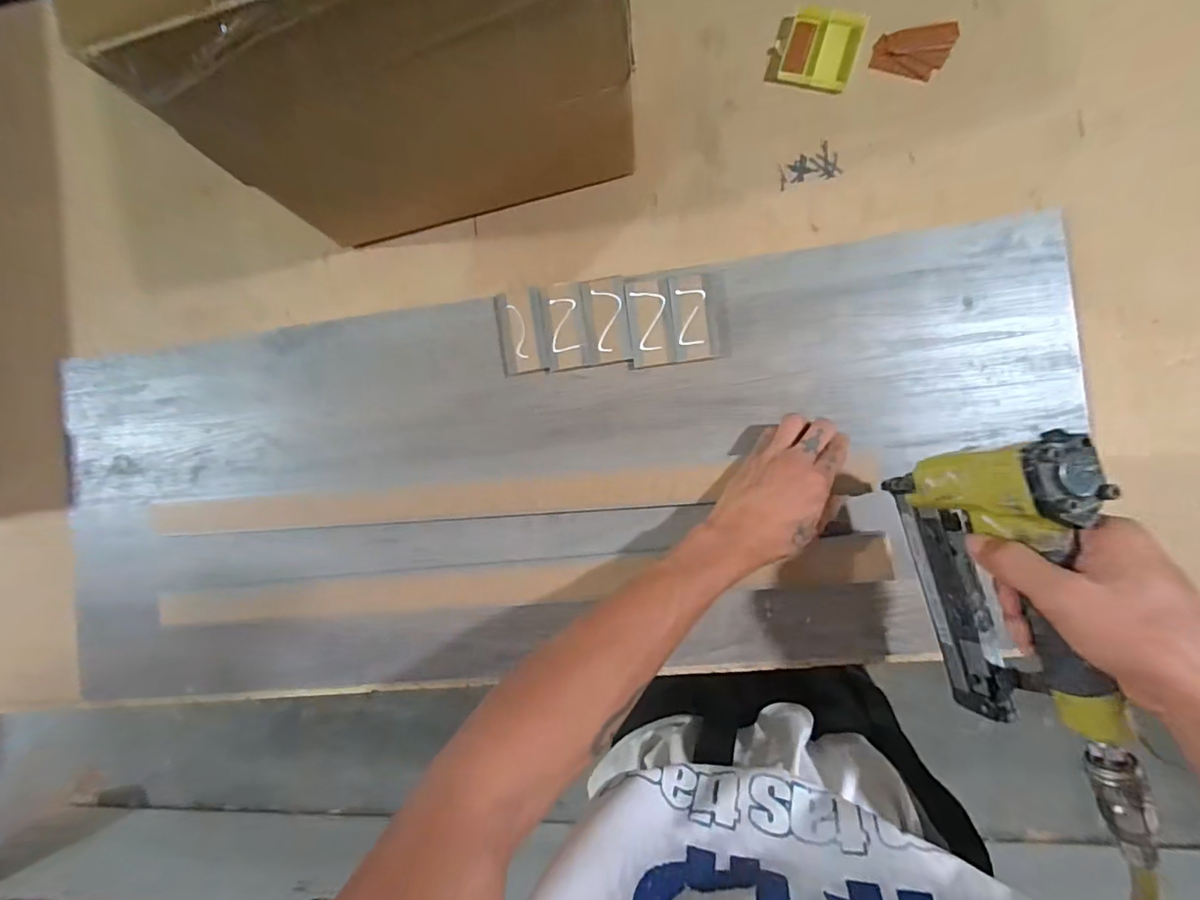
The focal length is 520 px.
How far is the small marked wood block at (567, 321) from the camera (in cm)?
48.9
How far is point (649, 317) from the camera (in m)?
0.47
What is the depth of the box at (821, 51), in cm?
47.6
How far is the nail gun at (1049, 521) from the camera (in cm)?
33.0
